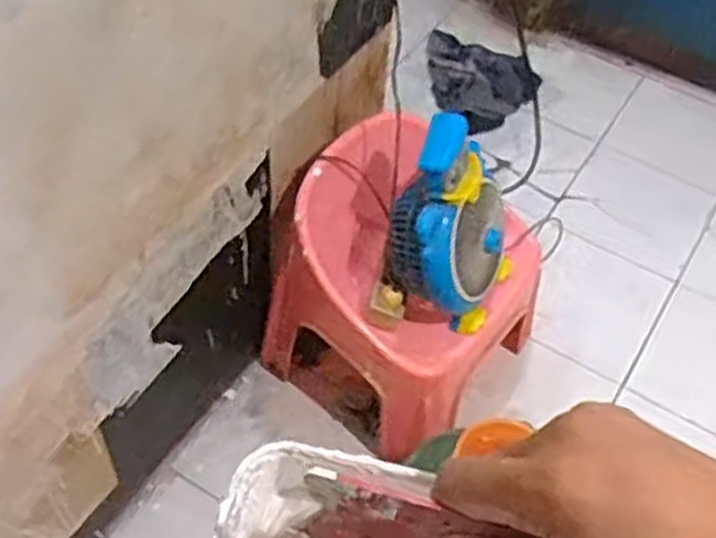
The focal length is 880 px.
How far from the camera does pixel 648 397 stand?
1564 millimetres

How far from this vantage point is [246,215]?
1.25 m

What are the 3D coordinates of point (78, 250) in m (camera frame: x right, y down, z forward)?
(-0.309, -0.020, 0.976)

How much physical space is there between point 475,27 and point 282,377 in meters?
1.18

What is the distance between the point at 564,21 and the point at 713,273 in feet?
2.66

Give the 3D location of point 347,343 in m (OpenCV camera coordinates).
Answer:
(-0.015, 0.111, 1.300)

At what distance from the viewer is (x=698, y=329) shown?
5.400ft

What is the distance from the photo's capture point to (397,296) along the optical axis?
1.28 metres

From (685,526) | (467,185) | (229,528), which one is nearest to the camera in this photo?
(685,526)

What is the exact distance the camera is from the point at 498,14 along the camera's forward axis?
7.382ft

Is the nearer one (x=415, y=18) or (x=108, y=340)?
(x=108, y=340)

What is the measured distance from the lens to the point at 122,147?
95.8cm

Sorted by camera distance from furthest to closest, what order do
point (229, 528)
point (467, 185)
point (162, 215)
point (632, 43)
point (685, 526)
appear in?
point (632, 43) → point (467, 185) → point (162, 215) → point (229, 528) → point (685, 526)

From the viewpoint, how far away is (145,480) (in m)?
1.42

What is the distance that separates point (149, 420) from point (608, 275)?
899mm

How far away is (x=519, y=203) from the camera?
1.75m

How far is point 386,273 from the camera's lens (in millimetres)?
1279

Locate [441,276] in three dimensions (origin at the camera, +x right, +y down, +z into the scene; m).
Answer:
(0.119, 0.010, 1.258)

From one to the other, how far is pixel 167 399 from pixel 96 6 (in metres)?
0.78

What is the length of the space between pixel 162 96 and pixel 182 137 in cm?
8.2

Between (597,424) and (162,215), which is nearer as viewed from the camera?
(597,424)

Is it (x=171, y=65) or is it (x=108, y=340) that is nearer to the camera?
(x=171, y=65)

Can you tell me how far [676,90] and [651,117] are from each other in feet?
0.43
